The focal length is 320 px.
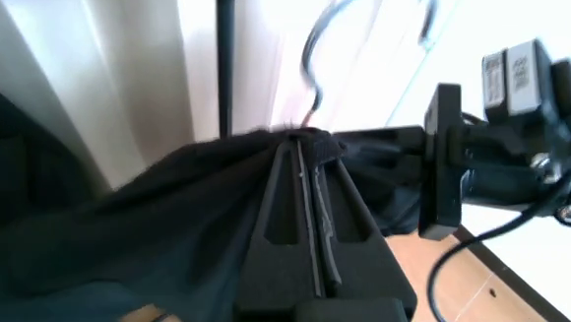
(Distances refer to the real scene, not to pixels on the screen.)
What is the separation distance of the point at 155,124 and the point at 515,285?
1522 mm

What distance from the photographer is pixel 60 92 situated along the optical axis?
443 mm

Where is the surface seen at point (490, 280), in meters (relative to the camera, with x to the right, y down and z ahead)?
(0.881, 0.512, 1.391)

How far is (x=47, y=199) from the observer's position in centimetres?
47.3

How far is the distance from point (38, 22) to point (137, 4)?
0.398 ft

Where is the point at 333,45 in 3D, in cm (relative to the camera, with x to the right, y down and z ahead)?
(11.2, -27.1, 76.0)

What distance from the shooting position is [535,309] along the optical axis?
52.11 inches

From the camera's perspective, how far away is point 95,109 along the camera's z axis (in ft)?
1.728

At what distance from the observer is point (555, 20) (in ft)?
2.708

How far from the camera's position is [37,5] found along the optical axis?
14.79 inches

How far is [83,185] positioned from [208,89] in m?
0.284

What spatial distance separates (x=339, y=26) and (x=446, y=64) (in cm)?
56.1

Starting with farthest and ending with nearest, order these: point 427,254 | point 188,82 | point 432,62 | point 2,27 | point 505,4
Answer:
point 427,254 → point 432,62 → point 505,4 → point 188,82 → point 2,27

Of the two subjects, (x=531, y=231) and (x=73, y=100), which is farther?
(x=531, y=231)

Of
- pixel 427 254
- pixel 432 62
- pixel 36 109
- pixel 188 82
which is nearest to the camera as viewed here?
pixel 36 109

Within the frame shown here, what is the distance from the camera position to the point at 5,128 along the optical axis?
0.414 metres

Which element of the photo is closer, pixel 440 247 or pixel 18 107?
pixel 18 107

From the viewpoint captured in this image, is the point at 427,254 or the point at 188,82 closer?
the point at 188,82

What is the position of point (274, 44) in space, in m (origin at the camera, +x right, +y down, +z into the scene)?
(-0.024, -0.240, 0.666)

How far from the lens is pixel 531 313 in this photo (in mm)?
1318

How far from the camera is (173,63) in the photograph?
0.550 m

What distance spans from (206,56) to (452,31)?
2.738 feet

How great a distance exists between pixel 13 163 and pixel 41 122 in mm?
110
